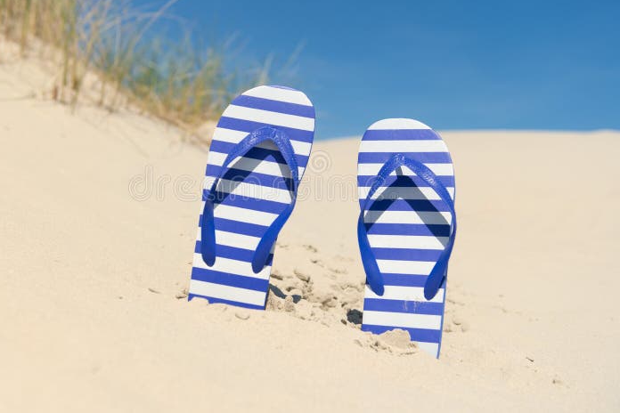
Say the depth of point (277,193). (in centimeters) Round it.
87

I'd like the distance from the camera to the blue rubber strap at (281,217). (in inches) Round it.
33

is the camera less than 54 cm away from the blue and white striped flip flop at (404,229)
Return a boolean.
false

